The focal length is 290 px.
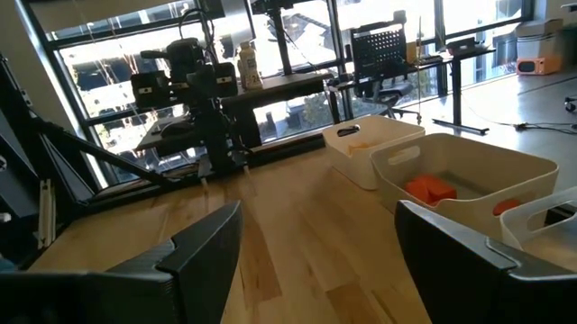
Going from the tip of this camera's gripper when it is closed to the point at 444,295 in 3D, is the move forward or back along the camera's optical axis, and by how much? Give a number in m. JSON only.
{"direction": "back", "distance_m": 0.032}

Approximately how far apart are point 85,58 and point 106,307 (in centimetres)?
391.7

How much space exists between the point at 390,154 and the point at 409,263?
39.3cm

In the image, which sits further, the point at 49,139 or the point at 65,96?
the point at 65,96

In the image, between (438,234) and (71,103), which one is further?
(71,103)

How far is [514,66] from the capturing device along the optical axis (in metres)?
4.382

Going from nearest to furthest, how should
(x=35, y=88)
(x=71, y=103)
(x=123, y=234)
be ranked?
(x=123, y=234) → (x=35, y=88) → (x=71, y=103)

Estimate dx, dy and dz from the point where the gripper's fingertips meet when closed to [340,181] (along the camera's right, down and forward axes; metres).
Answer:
(0.081, 0.018, 0.475)

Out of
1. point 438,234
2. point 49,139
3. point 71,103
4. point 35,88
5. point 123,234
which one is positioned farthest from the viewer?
point 71,103

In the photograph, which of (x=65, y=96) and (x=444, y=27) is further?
(x=444, y=27)

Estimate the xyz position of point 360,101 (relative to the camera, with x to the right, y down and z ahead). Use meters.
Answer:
(0.770, -0.724, 3.416)

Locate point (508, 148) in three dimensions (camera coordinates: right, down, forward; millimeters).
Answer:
(269, -18, 365)

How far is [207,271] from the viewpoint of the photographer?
2.92 inches

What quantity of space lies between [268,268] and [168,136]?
43.1cm

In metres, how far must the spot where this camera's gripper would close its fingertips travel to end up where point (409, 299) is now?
0.247

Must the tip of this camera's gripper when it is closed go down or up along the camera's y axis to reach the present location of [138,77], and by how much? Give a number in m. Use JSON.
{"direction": "up", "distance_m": 0.169}

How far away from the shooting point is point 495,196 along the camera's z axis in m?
0.286

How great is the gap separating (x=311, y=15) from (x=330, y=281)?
348.8 cm

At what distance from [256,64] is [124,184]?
0.643 meters

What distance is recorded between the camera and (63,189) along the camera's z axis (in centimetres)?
65.0

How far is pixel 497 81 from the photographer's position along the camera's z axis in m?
4.550

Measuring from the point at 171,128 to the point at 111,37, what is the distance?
3.212m

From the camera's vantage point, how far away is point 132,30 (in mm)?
3161

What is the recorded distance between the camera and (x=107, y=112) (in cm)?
326.2

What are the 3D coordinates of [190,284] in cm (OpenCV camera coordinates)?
(-2.3, 2.7, 6.5)

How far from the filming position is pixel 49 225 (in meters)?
0.600

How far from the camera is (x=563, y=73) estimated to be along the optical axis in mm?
4156
